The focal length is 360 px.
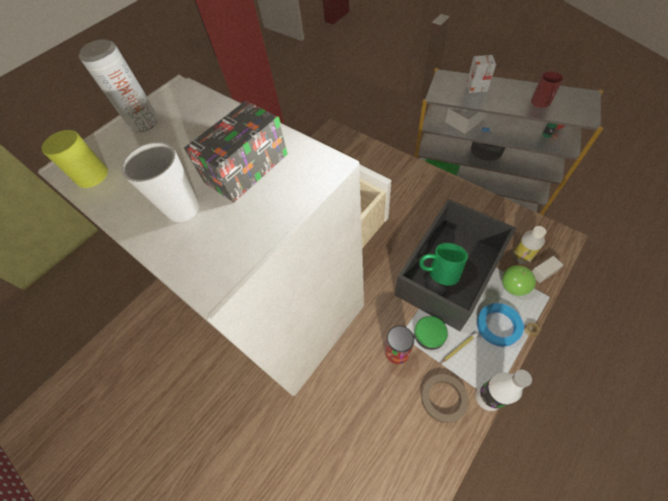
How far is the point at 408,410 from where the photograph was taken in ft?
2.86

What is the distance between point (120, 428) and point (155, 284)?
1.334ft

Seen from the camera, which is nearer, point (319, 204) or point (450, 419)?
point (319, 204)

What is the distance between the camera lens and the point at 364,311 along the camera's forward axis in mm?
1014

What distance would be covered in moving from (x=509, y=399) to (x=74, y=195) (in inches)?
34.51

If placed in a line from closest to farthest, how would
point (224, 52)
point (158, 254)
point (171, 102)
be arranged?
point (158, 254) → point (171, 102) → point (224, 52)

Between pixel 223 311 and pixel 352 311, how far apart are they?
546mm

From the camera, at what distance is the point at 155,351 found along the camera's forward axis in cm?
100.4

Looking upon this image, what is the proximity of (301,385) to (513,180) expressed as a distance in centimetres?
166.9

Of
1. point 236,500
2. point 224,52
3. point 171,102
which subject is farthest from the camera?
point 224,52

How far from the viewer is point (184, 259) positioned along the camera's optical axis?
47.8 centimetres

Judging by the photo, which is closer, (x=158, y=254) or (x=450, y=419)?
(x=158, y=254)

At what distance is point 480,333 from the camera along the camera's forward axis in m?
0.95

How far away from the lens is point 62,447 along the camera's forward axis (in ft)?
2.94

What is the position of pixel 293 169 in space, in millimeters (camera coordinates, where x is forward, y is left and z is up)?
(545, 62, 123)

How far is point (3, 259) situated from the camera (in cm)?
190.7

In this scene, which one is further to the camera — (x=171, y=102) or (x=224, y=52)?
(x=224, y=52)

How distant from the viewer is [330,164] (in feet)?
1.79

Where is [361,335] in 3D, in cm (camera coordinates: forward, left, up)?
(97.9, -7.7, -23.3)

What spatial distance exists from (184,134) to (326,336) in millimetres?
544

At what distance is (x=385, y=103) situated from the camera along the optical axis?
2.65 meters

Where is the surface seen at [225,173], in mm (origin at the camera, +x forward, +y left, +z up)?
(477, 145, 103)

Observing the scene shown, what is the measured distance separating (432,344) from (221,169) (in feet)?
2.27
